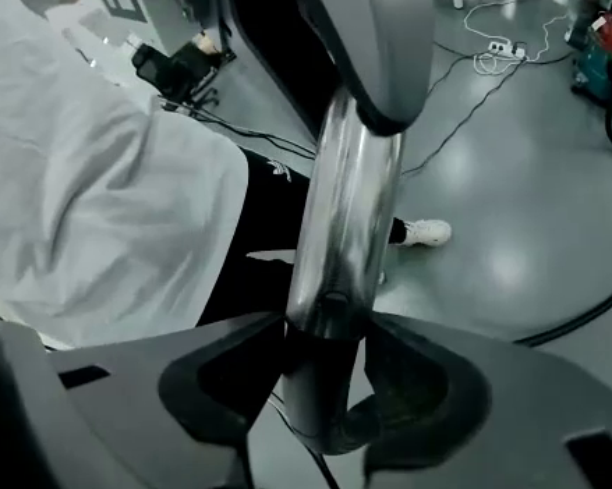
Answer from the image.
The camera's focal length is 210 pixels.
Are the camera and the spot at (480, 205) separated by more than 400 mm? -> Yes
What distance is the spot at (491, 264) from the camera at? In mm, please. A rough figure will do. Answer in a sentence. -> The spot at (491, 264) lies at roughly 707 mm from the camera.
Is the spot at (471, 322) less than 400 mm away from where the picture was taken? -> No
Roughly how far is the spot at (441, 160) from the spot at (469, 41) in the actual scene? In mm, please. A rough figure will do. Answer in a sentence. -> Measured point to point, the spot at (441, 160) and the spot at (469, 41) are 978 mm apart.
Please report the distance between the lens and the spot at (508, 130). In mm, please. A rough figure will do. Answer in a sentence. -> The spot at (508, 130) has a depth from the camera of 659 mm.
How far is the spot at (441, 160) from where the picture was taken? In mm, please. A rough figure will do. Answer in a sentence. -> The distance between the lens and the spot at (441, 160) is 856 mm.
How far is the spot at (469, 41) from where the picture was taken? In mm, please. A rough figure will do. Answer in a sentence. -> The camera depth at the spot at (469, 41) is 740 mm.
